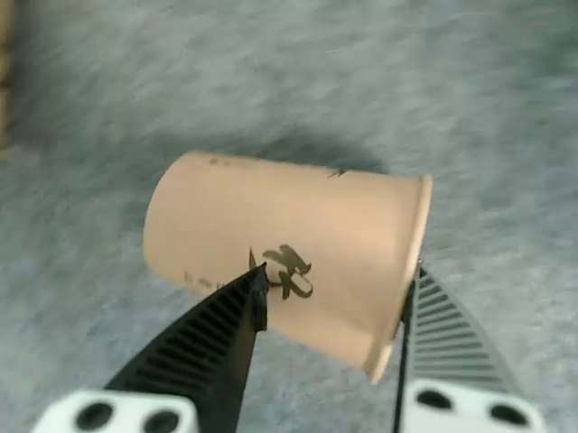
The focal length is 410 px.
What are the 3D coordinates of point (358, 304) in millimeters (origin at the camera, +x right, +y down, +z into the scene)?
(21, 27, 123)

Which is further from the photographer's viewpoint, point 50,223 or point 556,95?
point 50,223

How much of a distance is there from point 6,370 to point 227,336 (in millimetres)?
199

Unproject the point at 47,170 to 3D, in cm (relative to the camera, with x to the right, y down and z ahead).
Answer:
(-11.3, -2.1, 19.3)

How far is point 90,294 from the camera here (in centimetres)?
20.5

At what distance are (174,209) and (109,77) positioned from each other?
0.069m

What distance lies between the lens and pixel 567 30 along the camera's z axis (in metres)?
0.145

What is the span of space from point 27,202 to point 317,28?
0.158m

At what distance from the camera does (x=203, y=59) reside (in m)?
0.168

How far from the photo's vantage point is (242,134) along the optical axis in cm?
17.3

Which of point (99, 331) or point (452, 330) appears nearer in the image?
point (452, 330)

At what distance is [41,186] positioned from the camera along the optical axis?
7.69 inches

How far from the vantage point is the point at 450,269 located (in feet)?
0.565

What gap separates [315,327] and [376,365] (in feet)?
0.071

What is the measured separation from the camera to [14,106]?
0.614 feet

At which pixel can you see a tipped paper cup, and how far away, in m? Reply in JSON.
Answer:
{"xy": [281, 238], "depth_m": 0.135}

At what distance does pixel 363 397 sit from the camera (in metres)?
0.193

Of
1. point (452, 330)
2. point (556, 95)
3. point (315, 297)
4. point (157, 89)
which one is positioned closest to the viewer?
point (452, 330)
